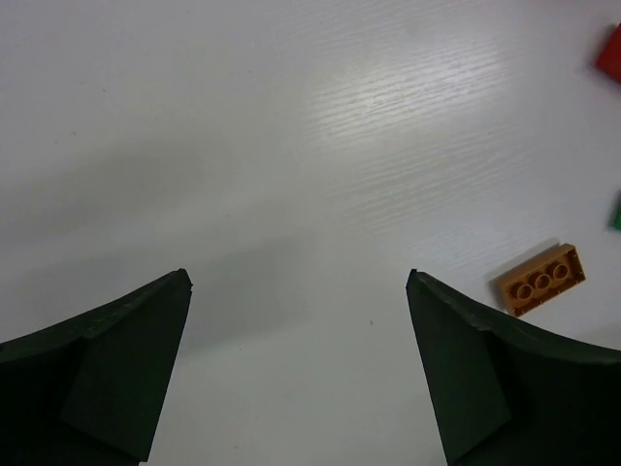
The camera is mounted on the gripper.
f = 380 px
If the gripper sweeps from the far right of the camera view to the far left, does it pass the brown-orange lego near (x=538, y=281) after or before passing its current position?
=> Before.
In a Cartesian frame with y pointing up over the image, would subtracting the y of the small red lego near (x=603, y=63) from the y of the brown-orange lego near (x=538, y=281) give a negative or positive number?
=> Negative.
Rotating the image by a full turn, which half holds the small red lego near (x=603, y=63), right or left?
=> Right.
